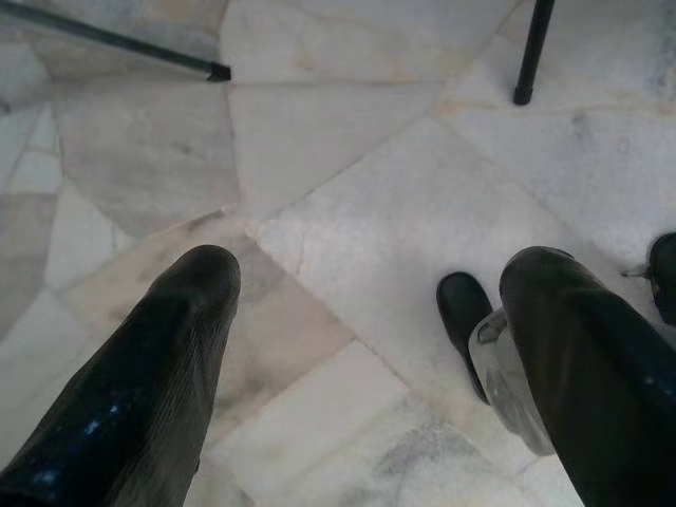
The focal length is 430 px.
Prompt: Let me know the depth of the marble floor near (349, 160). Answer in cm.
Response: Approximately 62.5cm.

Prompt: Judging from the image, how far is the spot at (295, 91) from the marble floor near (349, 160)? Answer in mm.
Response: Approximately 134mm.

